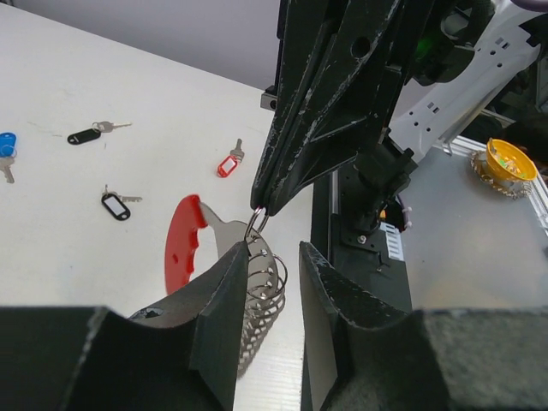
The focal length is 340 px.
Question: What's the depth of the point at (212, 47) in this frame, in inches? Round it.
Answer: 29 inches

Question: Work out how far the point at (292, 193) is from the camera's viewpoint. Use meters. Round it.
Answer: 0.16 meters

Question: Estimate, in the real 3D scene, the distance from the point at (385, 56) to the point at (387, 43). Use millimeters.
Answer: 6 millimeters

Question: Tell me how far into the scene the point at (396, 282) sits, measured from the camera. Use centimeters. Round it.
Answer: 52 centimeters

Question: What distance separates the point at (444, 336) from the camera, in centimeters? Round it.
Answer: 3 centimeters

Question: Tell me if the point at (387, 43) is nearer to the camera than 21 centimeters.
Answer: yes

